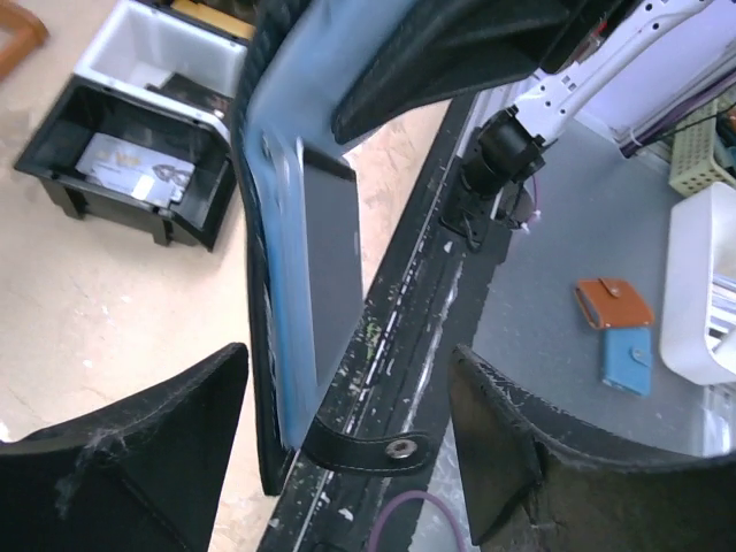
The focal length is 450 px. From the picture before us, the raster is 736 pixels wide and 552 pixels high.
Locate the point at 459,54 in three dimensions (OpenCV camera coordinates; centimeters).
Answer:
(2.6, -7.0, 13.7)

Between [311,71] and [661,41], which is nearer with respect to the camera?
[311,71]

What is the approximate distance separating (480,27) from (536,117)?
43.5 centimetres

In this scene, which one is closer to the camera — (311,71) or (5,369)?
(311,71)

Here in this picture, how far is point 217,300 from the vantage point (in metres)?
0.49

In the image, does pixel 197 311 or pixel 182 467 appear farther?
pixel 197 311

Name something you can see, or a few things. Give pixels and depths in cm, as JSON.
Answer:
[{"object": "three-compartment tray", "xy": [81, 86], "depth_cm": 44.1}]

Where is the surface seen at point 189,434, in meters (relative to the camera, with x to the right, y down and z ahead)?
(-0.041, 0.034, 0.099)

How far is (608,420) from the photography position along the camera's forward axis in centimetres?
60.4

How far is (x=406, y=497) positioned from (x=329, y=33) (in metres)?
0.48

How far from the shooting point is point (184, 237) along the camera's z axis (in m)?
0.47

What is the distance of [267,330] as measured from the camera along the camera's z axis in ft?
0.36

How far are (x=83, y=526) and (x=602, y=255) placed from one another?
30.18 inches

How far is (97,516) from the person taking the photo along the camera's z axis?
66 millimetres

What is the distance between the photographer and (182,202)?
51.0 centimetres

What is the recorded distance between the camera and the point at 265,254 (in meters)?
0.10

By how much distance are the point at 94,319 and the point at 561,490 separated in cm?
48.9

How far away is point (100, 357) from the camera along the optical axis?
1.427 ft
